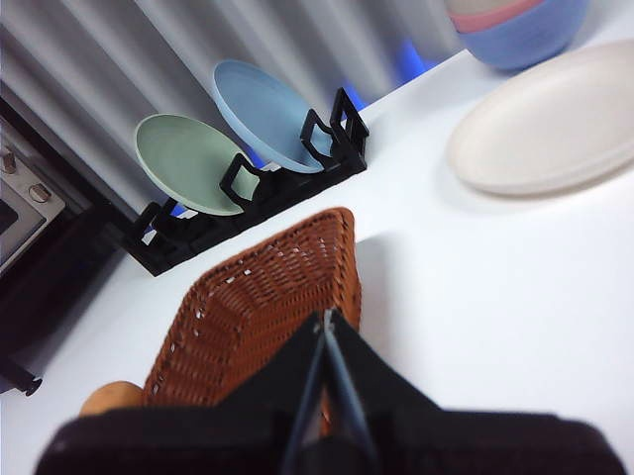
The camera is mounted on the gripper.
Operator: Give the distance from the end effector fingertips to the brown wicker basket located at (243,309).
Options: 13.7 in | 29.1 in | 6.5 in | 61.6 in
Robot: 13.7 in
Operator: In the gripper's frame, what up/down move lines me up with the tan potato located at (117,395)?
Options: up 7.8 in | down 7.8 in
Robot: down 7.8 in
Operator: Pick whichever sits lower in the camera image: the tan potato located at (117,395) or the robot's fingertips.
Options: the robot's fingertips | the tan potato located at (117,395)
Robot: the tan potato located at (117,395)
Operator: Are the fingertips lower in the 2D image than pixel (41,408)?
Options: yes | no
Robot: no
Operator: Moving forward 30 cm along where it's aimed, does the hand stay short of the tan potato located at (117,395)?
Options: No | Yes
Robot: No
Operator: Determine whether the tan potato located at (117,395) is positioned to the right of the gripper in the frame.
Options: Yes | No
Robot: No
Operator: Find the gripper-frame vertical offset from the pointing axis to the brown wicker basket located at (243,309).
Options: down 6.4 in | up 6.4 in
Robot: down 6.4 in
